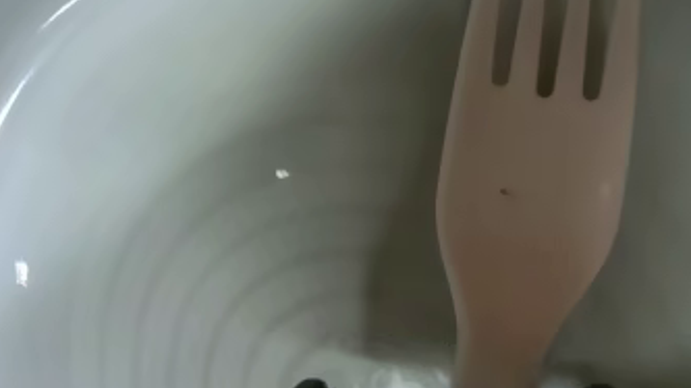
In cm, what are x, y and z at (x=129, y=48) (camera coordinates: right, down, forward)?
(-3.3, -2.3, 11.0)

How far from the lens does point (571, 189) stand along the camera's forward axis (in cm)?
8.9

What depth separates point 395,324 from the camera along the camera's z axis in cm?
11.0

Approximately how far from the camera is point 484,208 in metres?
0.09

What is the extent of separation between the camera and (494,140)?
0.300ft

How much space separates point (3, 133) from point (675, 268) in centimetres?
10.9

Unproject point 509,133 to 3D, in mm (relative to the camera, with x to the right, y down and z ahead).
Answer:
(23, -8, 91)

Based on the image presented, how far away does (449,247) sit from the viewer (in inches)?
3.76

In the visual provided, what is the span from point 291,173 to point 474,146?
30mm

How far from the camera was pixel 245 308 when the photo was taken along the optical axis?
11.6cm

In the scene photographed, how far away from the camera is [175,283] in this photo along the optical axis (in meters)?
0.12

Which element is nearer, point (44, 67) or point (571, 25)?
point (571, 25)

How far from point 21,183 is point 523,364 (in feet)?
0.29

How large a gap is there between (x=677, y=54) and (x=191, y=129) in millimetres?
74

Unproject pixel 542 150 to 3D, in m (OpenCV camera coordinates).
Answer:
(0.027, -0.006, 0.090)

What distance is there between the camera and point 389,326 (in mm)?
110

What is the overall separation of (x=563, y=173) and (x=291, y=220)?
0.144 ft

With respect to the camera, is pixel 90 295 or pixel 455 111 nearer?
pixel 455 111

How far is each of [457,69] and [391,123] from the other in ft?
0.04

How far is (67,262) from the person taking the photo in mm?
124

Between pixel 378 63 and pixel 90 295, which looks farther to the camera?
pixel 90 295
